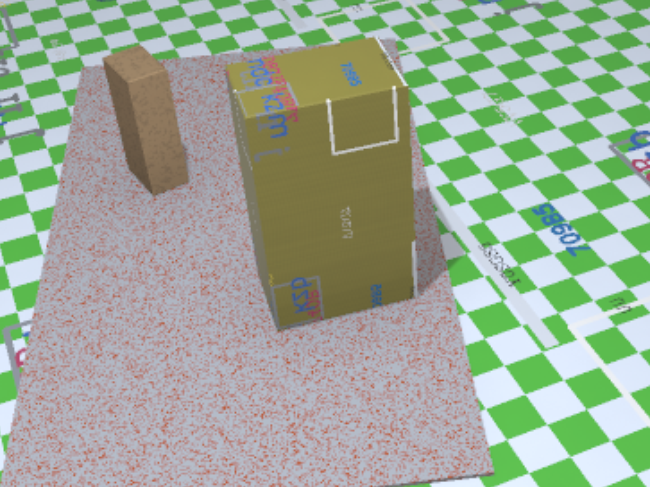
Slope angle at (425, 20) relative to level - 0 degrees
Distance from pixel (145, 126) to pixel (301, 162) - 15.7 cm
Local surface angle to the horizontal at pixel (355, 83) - 0 degrees
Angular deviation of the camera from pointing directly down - 51 degrees
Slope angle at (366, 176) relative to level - 90 degrees
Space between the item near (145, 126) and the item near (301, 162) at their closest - 9.6 cm
